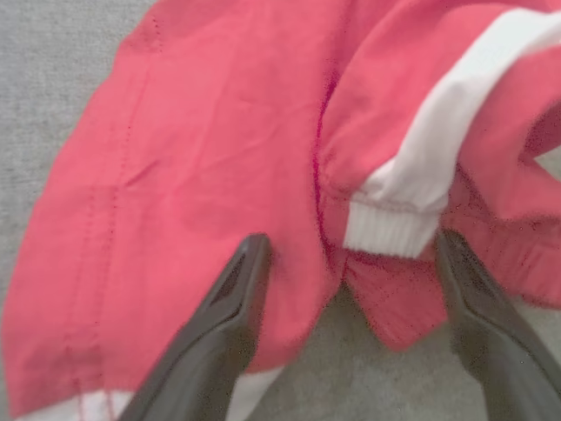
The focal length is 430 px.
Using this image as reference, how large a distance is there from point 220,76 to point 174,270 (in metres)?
0.061

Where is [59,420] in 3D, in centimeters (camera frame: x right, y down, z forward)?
(-4.4, 4.3, 9.2)

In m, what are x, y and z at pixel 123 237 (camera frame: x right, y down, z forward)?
(-0.037, 0.007, 0.110)

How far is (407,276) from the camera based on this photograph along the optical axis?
4.44 inches

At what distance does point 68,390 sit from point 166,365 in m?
0.035

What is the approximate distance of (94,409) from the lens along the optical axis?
94 millimetres

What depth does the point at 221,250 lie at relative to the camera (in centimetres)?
10.9

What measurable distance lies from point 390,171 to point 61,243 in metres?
0.078

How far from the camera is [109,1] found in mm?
187

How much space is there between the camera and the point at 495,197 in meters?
0.086

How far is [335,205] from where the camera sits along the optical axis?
10.2cm

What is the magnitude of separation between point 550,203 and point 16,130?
151 millimetres

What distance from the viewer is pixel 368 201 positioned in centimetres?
9.7

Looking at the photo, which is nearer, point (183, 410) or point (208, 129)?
point (183, 410)

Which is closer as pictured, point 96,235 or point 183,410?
point 183,410

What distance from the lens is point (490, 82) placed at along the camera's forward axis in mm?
75

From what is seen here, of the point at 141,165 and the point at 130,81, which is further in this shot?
the point at 130,81
